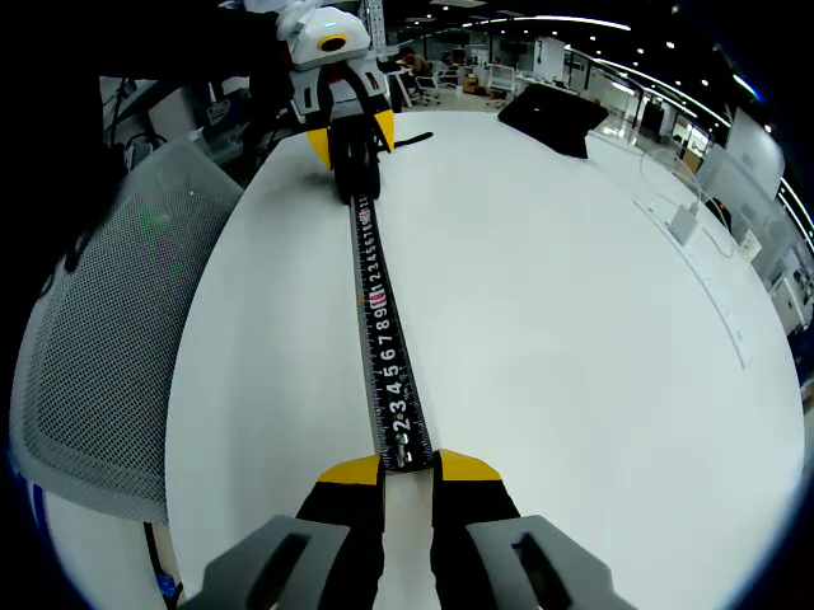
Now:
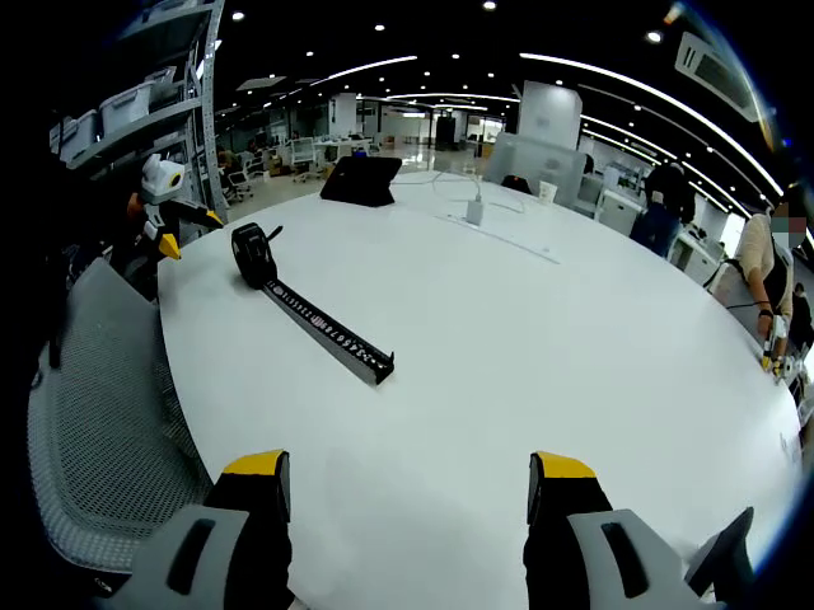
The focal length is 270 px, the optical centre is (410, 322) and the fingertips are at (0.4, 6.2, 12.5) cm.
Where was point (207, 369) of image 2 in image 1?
[229, 296]
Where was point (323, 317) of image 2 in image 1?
[385, 279]
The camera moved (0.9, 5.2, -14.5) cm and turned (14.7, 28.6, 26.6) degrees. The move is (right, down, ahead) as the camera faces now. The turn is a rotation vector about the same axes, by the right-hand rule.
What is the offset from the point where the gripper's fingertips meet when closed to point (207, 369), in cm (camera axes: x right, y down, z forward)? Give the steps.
In image 1: (229, 296)
Lens distortion: large, but it has little effect on this depth
Without the rotation = (229, 296) rotated by (-14.7, -28.6, -26.6) degrees = (-95, 586)
Shift in x = -95 − 207 = -302 px
Pixels from centre = -95 − 410 = -505 px
Depth = (focal length × move right − pixels from centre × move ahead) / shift = (270 × 0.9 − (-505) × (-14.5)) / (-302) = (243 − 7322.5) / (-302) = -7079.5 / (-302) = 23.4 cm
Right of the camera ≈ -22.5 cm
Down from the camera ≈ 5.2 cm
Offset = (right, down, depth) − fingertips = (-22.5, 5.2, 23.4) − (0.4, 6.2, 12.5) = (-22.9, -1.0, 10.9) cm
Is that point where the fingertips would close? no
